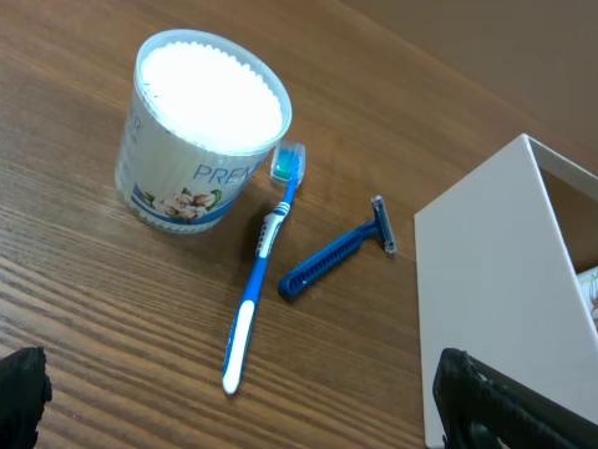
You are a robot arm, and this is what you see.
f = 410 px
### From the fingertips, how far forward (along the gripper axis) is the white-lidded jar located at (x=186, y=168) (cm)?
11.3 cm

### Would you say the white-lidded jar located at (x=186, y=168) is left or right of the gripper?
left

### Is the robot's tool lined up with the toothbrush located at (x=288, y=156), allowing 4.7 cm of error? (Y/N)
Y

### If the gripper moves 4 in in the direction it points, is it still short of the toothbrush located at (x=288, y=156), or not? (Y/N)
Y

